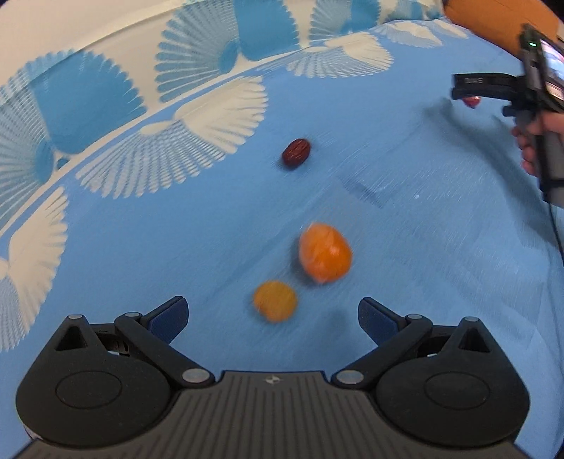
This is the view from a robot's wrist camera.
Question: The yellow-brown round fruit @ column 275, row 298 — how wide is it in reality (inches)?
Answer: 1.1in

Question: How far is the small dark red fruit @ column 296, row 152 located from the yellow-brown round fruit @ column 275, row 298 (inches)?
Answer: 5.2in

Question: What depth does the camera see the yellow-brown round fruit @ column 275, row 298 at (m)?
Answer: 0.157m

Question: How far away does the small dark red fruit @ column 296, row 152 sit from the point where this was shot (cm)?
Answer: 22.3cm

